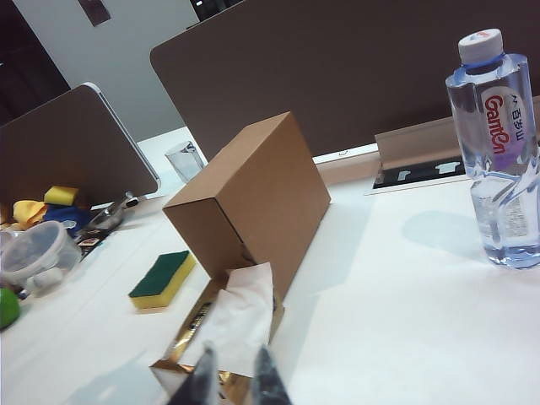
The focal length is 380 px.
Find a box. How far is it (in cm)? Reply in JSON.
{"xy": [250, 197], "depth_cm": 47.2}
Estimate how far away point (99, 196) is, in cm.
117.3
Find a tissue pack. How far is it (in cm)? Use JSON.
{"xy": [224, 333], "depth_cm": 40.9}
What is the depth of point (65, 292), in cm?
81.9
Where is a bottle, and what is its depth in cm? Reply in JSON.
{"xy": [499, 143], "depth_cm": 32.8}
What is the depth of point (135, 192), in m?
1.109
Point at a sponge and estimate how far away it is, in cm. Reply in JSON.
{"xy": [163, 279], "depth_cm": 62.6}
